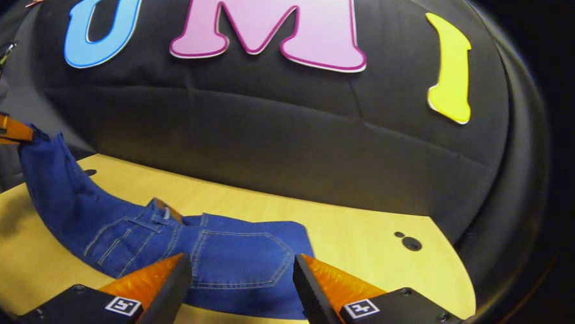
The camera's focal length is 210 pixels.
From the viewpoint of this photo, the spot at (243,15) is 278 millimeters away.
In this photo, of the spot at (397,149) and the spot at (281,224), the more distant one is the spot at (397,149).
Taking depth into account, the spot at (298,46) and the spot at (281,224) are 341 millimeters apart.
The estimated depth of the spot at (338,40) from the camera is 297 millimeters.
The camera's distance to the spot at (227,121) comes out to 396 millimeters.
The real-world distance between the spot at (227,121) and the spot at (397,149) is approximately 355 millimeters.
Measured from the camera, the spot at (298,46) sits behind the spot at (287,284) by 106 millimeters.
